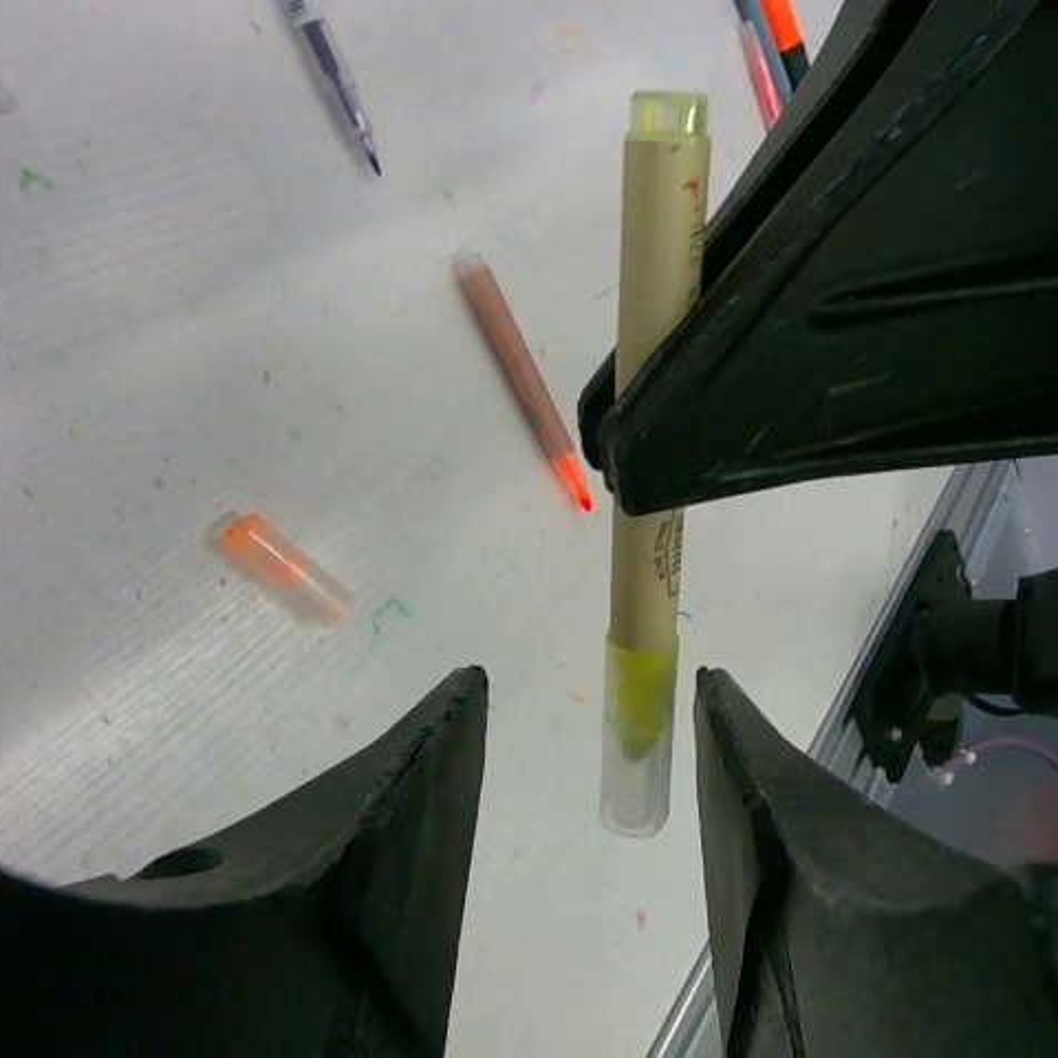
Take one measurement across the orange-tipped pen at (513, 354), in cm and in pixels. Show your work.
True size ≈ 10.6 cm
Opposite edges: (464, 256), (591, 510)
Apparent size = √((591 - 464)² + (510 - 256)²) = 284 px
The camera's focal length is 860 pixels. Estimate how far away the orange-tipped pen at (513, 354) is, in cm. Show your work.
Distance = focal length · true size / apparent size = 860 · 10.6 / 284 = 32.1 cm
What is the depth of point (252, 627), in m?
0.241
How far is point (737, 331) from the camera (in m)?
0.113
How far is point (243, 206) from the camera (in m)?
0.245
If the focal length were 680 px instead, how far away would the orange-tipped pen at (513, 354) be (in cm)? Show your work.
Distance = focal length · true size / apparent size = 680 · 10.6 / 284 = 25.4 cm
